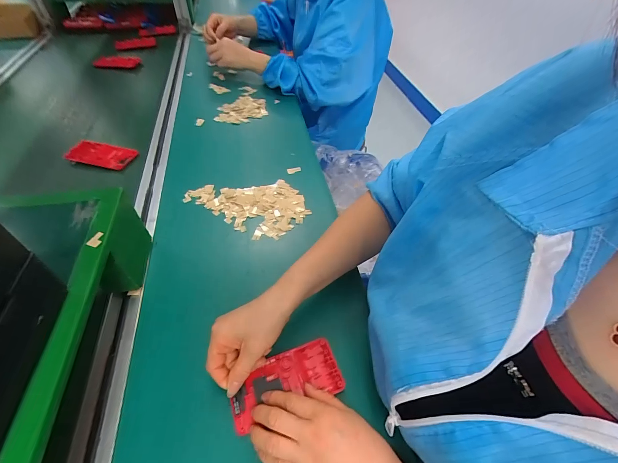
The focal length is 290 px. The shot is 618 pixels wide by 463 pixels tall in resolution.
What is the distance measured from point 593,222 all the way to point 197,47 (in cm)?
115.2

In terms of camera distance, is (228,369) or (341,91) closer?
(228,369)

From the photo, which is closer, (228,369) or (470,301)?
(470,301)

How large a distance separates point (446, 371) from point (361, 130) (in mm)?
938

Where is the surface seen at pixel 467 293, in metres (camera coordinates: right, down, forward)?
(0.117, 0.046, 0.216)

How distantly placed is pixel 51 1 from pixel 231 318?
148.0 centimetres

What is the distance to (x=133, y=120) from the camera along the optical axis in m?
1.06

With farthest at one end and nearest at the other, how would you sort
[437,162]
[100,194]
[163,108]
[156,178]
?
[163,108] > [156,178] > [100,194] > [437,162]

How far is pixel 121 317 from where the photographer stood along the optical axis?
1.237ft

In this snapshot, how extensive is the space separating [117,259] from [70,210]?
81 mm

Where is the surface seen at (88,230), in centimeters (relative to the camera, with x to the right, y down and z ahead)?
(-24.6, -0.1, 32.7)

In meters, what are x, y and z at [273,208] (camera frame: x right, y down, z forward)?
(-0.061, -0.039, 0.509)

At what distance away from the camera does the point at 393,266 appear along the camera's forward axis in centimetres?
30.2

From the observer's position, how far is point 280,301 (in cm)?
32.2

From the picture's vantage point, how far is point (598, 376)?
0.15m

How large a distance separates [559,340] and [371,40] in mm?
805

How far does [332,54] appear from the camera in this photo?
0.74 m

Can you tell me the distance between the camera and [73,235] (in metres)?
0.32

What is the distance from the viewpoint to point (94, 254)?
1.007ft

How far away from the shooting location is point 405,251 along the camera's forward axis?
0.28 meters

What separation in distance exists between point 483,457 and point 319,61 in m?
0.80

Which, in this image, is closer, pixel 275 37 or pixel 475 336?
pixel 475 336

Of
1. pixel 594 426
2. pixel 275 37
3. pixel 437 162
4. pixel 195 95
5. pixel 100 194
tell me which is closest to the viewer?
pixel 594 426
